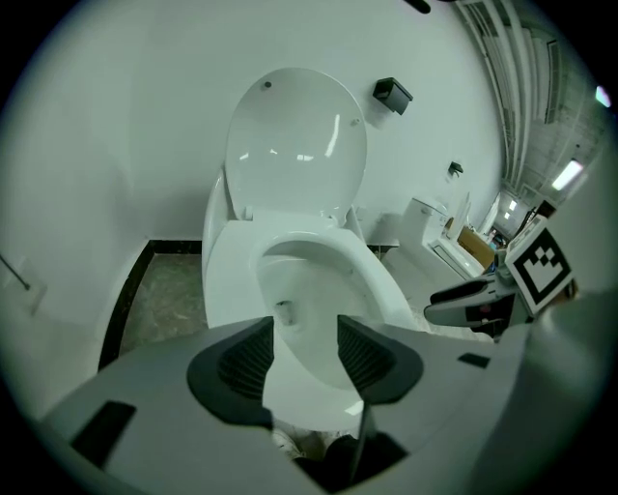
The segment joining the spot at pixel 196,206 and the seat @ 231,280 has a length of 595 millimeters.
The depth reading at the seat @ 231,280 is 197 millimeters.
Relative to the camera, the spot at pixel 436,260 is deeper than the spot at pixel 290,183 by 327 millimeters.
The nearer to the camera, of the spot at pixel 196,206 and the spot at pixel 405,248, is the spot at pixel 196,206.
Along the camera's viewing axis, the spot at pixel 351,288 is 384 millimeters out.
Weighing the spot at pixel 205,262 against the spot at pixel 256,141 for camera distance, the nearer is the spot at pixel 205,262.
